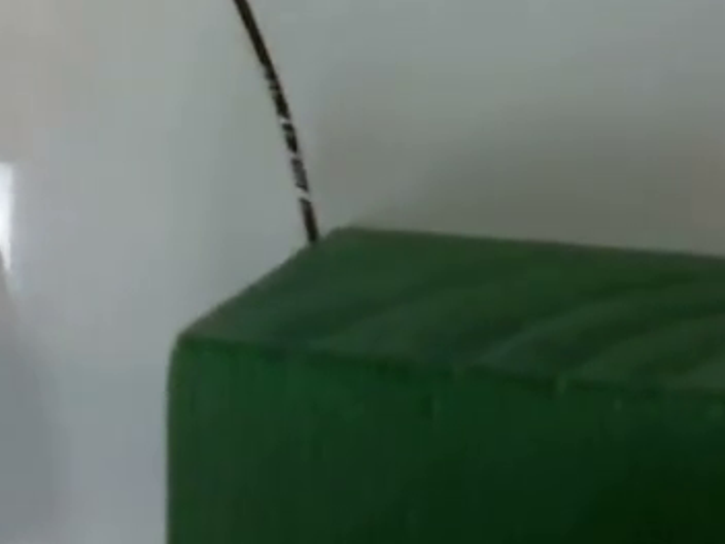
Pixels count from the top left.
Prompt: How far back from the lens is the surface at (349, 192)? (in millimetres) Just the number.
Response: 149

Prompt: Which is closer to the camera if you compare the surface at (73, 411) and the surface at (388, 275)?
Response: surface at (388, 275)

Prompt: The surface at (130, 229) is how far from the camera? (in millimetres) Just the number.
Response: 158

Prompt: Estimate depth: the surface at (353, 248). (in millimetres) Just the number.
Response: 141

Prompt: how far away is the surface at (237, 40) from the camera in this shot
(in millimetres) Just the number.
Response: 149

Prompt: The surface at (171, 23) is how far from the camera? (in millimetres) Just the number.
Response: 151

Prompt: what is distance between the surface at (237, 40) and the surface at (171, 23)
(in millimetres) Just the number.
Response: 9

